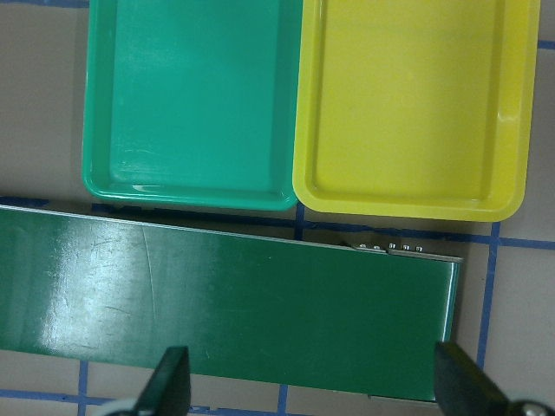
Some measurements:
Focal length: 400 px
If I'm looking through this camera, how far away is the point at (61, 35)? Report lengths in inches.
I'd estimate 18.6 in.

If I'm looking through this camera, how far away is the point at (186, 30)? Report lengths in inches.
I'd estimate 18.6 in.

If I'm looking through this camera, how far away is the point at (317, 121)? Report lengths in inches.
I'd estimate 18.8 in.

